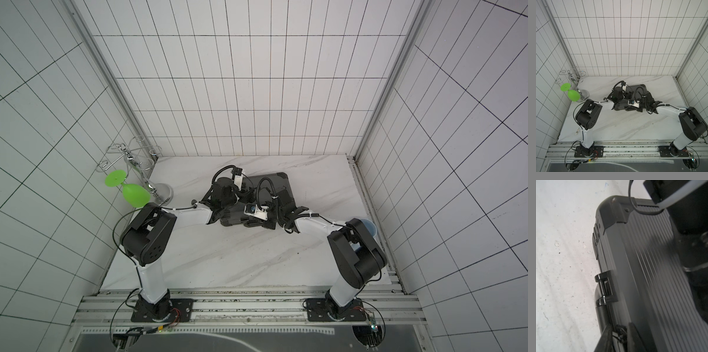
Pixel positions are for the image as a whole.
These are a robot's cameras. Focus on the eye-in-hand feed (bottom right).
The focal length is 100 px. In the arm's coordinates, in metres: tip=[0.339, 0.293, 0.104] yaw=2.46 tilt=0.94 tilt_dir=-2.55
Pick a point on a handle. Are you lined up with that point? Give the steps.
Handle: pixel (602, 316)
Going straight down, the gripper lands at: (625, 330)
Error right in the image ≈ -0.011 m
Error up in the image ≈ 0.013 m
Image right, in the arm's axes = (cos(yaw), sin(yaw)) = (cos(2.46), sin(2.46)) = (-0.777, 0.630)
Image up, in the arm's axes = (-sin(yaw), cos(yaw)) = (-0.630, -0.777)
Move = error right · image right + error up · image up = -0.011 · (-0.777, 0.630) + 0.013 · (-0.630, -0.777) = (0.000, -0.017) m
Goal = tip + move = (0.339, 0.293) + (0.000, -0.017) = (0.339, 0.276) m
Distance to move = √(0.000² + (-0.017)²) = 0.017 m
Lined up (within 0.02 m)? 0.017 < 0.02, so yes
